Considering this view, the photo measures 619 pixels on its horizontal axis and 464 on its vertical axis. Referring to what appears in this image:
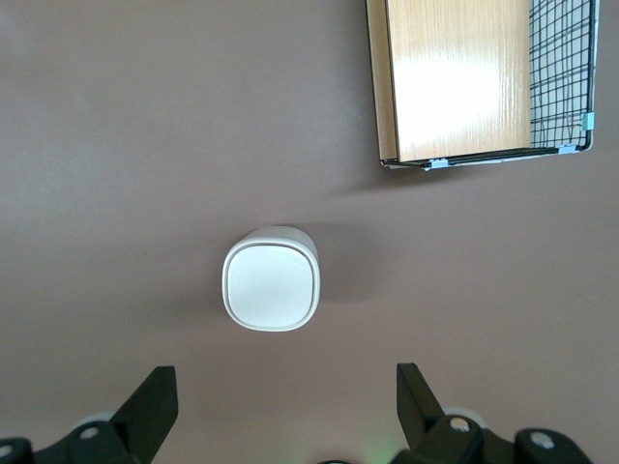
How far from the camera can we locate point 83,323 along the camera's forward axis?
0.662m

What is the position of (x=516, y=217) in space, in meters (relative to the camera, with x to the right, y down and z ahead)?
(0.329, -0.025, 0.601)

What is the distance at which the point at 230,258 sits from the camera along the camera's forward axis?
19.80 inches

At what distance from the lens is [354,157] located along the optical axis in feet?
1.929

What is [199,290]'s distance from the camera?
64.3cm

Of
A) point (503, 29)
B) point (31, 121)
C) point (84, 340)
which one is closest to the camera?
point (503, 29)

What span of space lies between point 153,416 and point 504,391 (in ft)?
2.340

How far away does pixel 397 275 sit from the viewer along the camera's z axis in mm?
627

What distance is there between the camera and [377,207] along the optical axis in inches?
23.74

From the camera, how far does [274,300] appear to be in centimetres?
51.0

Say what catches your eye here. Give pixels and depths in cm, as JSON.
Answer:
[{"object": "closed trash can", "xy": [272, 283], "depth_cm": 50.5}]

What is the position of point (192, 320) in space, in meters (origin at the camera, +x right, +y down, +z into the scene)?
(-0.213, 0.155, 0.655)

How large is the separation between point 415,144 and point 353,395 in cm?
45.7

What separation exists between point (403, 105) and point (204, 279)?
0.421m

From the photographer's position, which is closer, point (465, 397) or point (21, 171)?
point (21, 171)

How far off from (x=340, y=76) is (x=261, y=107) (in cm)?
13.0

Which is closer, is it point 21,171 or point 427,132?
point 427,132

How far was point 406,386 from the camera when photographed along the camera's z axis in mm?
121
